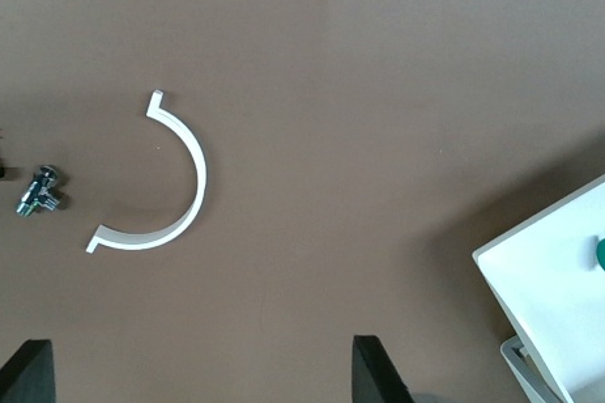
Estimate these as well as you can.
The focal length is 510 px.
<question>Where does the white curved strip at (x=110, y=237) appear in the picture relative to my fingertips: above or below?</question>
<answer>Above</answer>
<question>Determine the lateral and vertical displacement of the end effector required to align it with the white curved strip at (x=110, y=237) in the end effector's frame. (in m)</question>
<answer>Left: 0.132 metres, down: 0.061 metres</answer>
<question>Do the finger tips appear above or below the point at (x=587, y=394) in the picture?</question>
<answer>Above</answer>
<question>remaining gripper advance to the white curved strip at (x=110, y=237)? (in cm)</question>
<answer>About 39.5 centimetres</answer>
